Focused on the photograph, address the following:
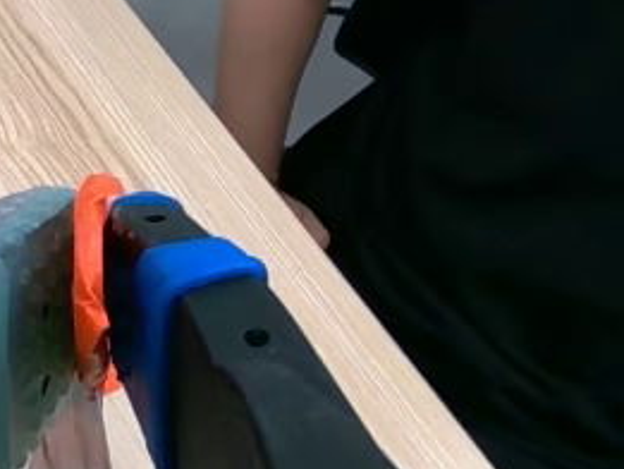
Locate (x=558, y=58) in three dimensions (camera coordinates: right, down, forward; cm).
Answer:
(15.7, -11.4, 62.8)

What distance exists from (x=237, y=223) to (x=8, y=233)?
0.443 meters

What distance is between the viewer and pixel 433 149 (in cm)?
69.2

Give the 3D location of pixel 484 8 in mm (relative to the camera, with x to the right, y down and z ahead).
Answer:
(115, -154, 653)

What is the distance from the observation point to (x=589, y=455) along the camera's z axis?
0.737 meters

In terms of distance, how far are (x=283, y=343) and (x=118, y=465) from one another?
0.372 m

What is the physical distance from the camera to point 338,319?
1.770 feet

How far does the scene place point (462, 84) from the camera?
0.675 metres

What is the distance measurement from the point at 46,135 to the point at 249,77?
25.9cm

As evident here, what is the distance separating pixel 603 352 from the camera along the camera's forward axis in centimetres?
69.2

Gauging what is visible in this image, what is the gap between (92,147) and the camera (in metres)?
0.534

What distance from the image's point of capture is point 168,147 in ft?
1.835

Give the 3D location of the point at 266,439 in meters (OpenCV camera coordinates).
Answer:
(-0.004, 0.016, 0.075)

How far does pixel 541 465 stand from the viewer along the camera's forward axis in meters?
0.724

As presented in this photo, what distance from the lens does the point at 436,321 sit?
0.709 m

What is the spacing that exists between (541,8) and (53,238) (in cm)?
56.4

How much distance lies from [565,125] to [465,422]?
23.3 cm
